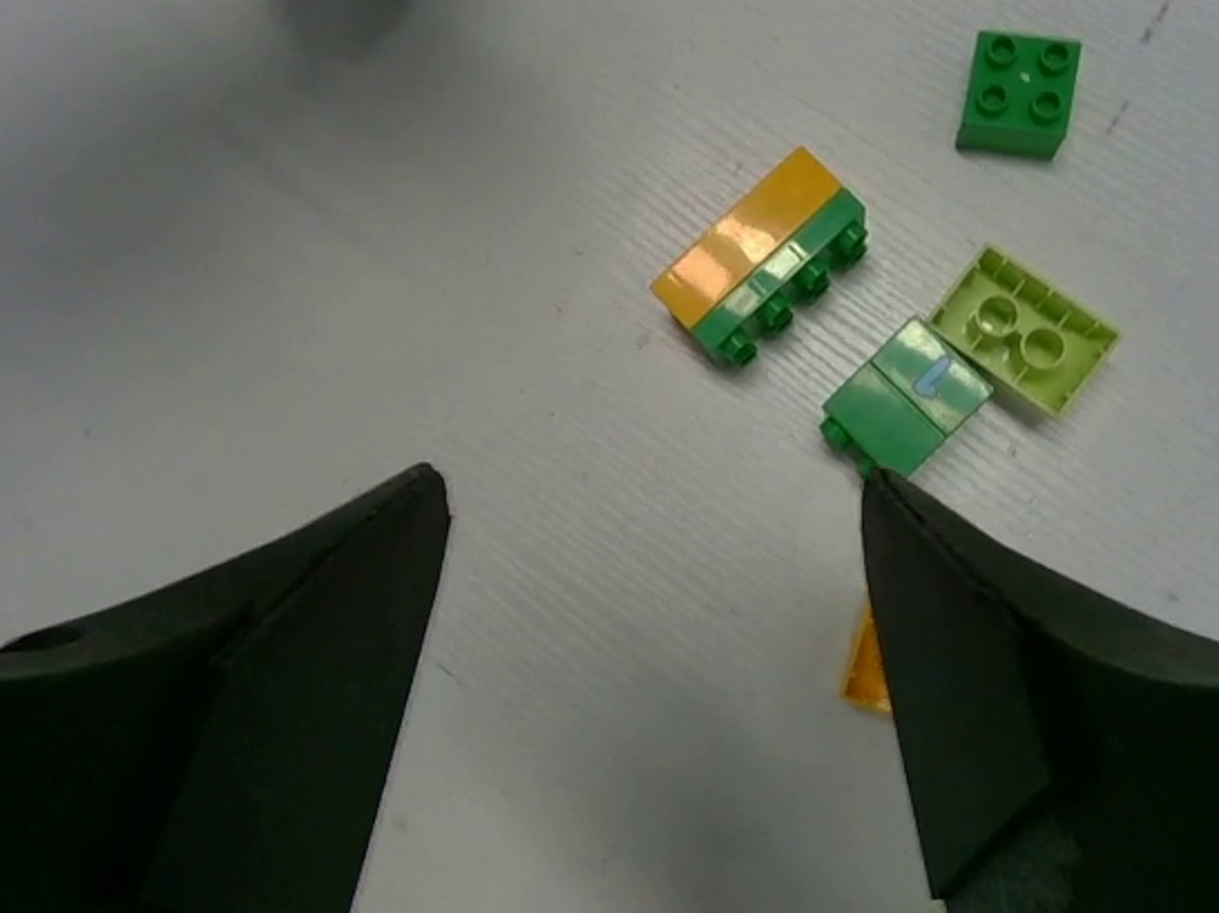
**What width must the gripper clear to close on the green brick at pixel (1025, 74)? Tell me briefly.**
To fit around the green brick at pixel (1025, 74), the fingers should spread 3.0 centimeters.

